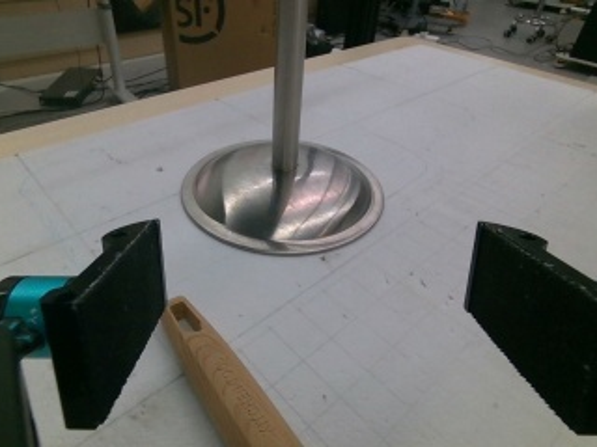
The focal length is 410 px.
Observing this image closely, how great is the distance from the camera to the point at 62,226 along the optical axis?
255 millimetres

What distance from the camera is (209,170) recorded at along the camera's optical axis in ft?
1.006

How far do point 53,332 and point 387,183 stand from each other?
0.945 ft

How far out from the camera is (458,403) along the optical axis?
0.184 m

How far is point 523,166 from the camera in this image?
0.361m

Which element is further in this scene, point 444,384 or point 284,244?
point 284,244

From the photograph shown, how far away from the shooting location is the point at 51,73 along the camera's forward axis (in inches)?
84.68

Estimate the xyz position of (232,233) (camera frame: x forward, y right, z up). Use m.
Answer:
(0.257, -0.043, -0.006)

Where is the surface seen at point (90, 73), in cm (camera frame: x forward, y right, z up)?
(206.2, -109.6, 79.1)

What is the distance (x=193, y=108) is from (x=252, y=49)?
170.0 centimetres

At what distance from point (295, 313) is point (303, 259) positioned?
0.137 feet

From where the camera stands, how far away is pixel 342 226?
0.270 m

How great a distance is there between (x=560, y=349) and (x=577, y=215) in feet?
0.929

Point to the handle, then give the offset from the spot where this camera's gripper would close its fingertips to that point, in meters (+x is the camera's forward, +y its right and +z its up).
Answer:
(226, 382), offset (0.048, -0.032, -0.057)

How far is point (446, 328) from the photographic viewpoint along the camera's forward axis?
0.216 meters

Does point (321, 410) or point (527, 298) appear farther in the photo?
point (321, 410)

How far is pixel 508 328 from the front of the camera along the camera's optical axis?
8.9 centimetres

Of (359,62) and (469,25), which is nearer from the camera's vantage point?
(359,62)
